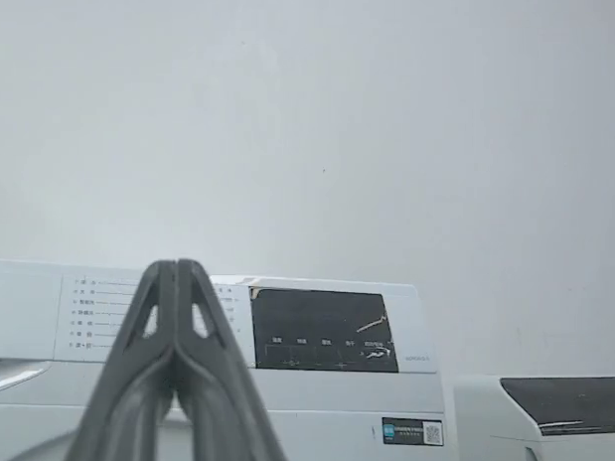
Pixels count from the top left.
**Question:** Tell me the distance from the viewpoint to point [71, 61].
A: 0.9 metres B: 0.1 metres C: 0.4 metres D: 0.2 metres
**Answer:** A: 0.9 metres

**Question:** What's the length of the vector from point [517, 213] to point [499, 307]?
A: 0.2 metres B: 0.1 metres
**Answer:** A: 0.2 metres

**Question:** i need the depth for point [366, 18]
A: 2.4 metres B: 1.2 metres
**Answer:** B: 1.2 metres

**Question:** How far back from the lens is point [499, 307]?
A: 1.6 metres B: 1.1 metres
**Answer:** B: 1.1 metres

**Question:** What's the spatial distance between point [533, 239] and point [71, 61]?
A: 3.9 metres B: 1.1 metres C: 2.0 metres
**Answer:** B: 1.1 metres

**Question:** How far would I have to move to get from point [32, 2] to point [366, 18] in a straight line?
A: 1.7 metres B: 7.8 metres C: 0.8 metres D: 3.6 metres
**Answer:** C: 0.8 metres

